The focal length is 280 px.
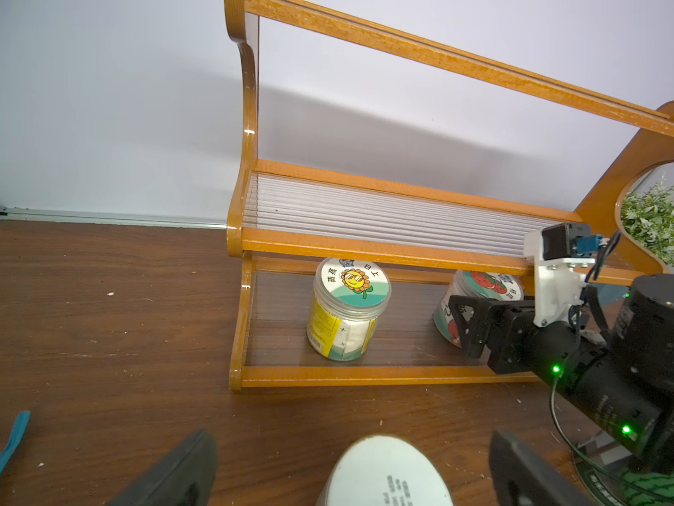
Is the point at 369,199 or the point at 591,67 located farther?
the point at 591,67

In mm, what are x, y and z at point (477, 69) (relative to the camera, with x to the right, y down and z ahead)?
(100, -121, 206)

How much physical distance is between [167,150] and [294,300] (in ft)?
0.941

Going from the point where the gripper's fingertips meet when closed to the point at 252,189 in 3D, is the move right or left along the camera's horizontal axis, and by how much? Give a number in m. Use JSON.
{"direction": "left", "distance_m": 0.082}

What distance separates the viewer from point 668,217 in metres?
0.433

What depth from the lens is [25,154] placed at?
1.390ft

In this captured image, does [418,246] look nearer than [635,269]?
Yes

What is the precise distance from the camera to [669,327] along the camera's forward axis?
158 mm

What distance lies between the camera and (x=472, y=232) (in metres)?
0.322

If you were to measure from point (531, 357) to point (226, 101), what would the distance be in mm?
476

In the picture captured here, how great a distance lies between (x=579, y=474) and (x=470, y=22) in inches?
21.57

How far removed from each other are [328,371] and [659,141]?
0.473m

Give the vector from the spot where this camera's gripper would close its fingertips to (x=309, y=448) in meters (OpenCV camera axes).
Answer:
(-0.030, 0.124, 0.178)

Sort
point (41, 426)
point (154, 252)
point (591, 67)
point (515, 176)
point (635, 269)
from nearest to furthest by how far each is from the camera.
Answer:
1. point (41, 426)
2. point (635, 269)
3. point (154, 252)
4. point (591, 67)
5. point (515, 176)

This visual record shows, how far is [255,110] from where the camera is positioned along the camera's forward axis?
27.1cm

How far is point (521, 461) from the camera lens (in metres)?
0.071

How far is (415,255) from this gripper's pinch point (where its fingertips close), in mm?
189

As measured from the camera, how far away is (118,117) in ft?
1.359

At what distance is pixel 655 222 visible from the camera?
1.430 feet

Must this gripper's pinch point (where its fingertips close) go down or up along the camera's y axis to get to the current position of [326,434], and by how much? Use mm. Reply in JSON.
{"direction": "down", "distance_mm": 118}

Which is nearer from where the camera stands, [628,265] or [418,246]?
[418,246]

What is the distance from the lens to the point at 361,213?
30.4 cm

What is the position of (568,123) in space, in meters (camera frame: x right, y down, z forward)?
(0.426, -0.222, 0.521)

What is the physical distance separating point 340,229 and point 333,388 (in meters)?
0.172

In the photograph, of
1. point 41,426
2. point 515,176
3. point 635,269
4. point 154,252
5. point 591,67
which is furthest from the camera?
point 515,176

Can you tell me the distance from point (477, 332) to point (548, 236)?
111mm

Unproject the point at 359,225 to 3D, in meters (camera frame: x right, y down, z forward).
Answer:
(0.023, -0.024, 0.283)
